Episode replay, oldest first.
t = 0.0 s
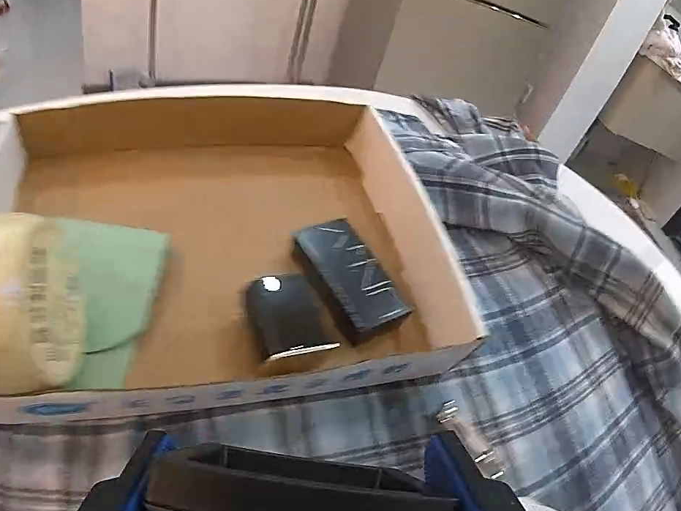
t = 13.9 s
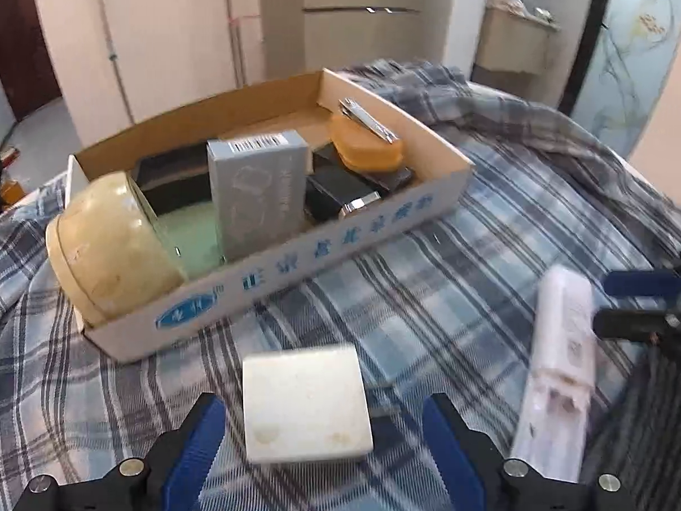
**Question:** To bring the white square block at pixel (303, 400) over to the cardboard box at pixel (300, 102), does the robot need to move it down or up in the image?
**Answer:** Up.

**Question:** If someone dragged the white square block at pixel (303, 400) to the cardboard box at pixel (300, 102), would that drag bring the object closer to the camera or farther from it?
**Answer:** Farther.

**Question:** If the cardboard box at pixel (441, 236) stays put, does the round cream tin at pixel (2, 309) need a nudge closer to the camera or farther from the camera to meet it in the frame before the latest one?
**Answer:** Farther.

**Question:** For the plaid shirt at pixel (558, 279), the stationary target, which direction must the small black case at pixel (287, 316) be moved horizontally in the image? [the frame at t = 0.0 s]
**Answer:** Right.

